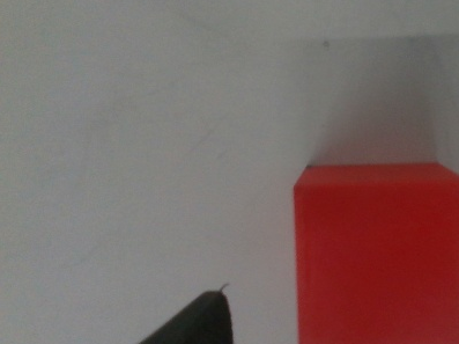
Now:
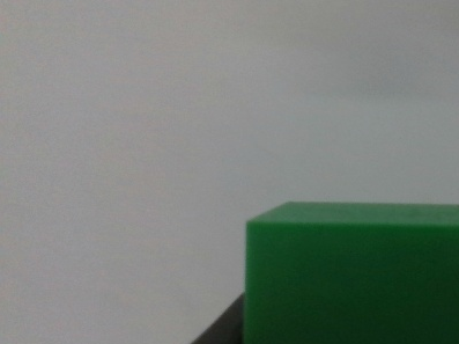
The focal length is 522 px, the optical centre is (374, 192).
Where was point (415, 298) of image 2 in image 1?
moved
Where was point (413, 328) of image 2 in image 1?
moved
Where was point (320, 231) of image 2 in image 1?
moved
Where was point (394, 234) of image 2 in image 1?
moved
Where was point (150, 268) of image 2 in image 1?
[356, 6]
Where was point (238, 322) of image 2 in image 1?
on the gripper
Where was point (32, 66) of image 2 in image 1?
out of view
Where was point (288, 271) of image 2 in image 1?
moved
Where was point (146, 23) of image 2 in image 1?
out of view
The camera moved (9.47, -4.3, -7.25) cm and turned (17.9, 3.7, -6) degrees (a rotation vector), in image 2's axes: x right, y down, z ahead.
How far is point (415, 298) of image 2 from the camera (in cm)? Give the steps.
Match in image 1: it moved, so can't triangulate
Depth by eye ≈ 9.3 cm
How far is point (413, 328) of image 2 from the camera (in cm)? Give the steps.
Match in image 1: it moved, so can't triangulate
Depth by eye ≈ 9.3 cm
